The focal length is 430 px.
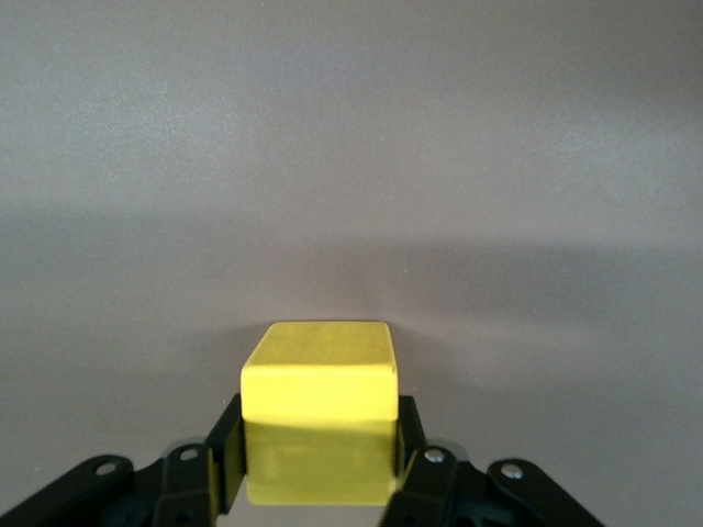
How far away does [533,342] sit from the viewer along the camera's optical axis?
178 millimetres

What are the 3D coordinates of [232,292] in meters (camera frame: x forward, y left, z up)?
(0.176, 0.050, -0.011)

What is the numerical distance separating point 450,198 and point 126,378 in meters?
0.157

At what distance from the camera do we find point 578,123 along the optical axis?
0.539 feet

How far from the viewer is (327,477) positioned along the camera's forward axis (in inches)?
5.37

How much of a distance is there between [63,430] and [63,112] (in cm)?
13.6

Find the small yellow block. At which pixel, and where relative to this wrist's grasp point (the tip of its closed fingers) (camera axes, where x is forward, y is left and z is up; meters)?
(319, 423), offset (-0.030, 0.000, 0.010)

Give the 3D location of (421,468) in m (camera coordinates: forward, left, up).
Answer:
(0.109, -0.017, -0.053)

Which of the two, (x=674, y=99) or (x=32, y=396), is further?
(x=32, y=396)

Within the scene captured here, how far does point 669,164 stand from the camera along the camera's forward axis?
0.166m

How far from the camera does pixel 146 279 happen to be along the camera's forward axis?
175mm

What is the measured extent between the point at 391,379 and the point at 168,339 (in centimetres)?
10.2

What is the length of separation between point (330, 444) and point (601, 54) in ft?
0.567

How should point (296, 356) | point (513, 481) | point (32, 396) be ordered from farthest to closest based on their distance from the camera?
point (32, 396), point (296, 356), point (513, 481)

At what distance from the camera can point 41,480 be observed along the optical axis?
191 millimetres

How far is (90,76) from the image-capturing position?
163mm

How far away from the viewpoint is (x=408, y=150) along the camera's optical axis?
0.166 meters
